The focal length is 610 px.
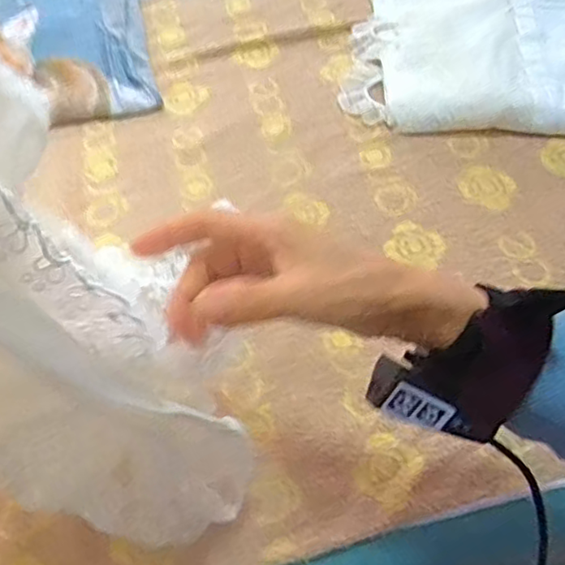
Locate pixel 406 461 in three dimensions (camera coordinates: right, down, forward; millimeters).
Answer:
(92, 133, 471)

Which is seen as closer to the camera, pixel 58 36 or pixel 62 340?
pixel 62 340

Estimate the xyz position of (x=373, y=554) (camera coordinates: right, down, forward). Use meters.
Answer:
(0.065, 0.194, 0.455)

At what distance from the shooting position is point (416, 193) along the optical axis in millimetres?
589

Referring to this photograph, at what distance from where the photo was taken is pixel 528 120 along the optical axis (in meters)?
0.616

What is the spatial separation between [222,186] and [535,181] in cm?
30.2

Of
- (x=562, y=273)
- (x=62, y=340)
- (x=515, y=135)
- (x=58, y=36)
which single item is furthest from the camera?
(x=58, y=36)

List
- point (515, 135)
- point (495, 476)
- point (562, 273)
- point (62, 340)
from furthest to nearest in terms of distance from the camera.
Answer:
point (515, 135), point (562, 273), point (495, 476), point (62, 340)

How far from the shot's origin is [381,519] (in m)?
0.452

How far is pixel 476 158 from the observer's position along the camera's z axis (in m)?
0.610

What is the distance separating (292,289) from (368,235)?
0.298 m

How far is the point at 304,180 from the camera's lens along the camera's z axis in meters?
0.601

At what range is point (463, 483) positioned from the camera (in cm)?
46.4

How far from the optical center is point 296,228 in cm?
31.6

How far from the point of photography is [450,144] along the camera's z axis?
61.8 centimetres

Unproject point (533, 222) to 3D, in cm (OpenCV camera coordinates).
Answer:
(23.4, -5.7, 58.0)

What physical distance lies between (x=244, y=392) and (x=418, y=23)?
44.0 cm

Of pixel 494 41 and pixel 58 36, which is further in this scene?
pixel 58 36

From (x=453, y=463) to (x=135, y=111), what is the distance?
46.1cm

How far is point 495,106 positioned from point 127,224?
38.0 cm

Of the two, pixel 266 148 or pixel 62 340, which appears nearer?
pixel 62 340

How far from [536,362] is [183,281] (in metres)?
0.182

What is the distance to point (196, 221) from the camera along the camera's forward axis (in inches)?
12.62
